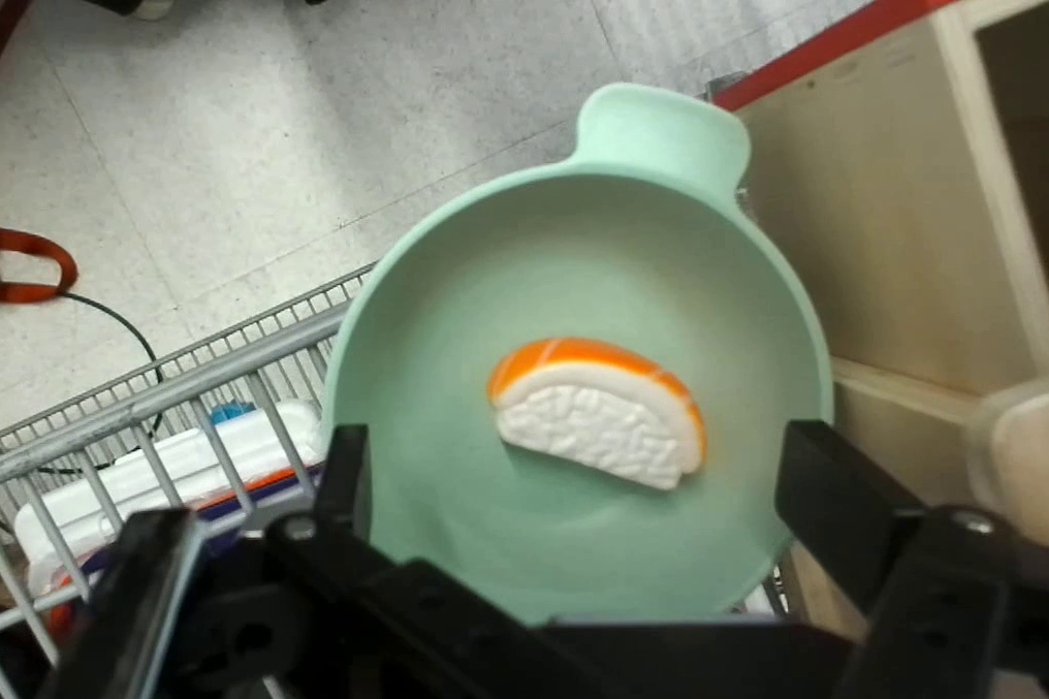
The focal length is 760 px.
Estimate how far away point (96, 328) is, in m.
0.929
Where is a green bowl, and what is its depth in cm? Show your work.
Position in the image: (660, 236)
Opposite edges: (457, 198), (750, 593)
Apparent span = √((750 − 457)² + (593 − 198)²) = 492 px
Real span ≈ 11.6 cm
Depth = focal length × real span ÷ apparent span = 760 × 11.6 ÷ 492 = 17.9 cm
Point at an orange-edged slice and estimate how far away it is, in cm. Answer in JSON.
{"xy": [595, 413], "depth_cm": 19.8}
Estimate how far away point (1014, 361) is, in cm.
12.5
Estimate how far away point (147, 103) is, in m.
0.889
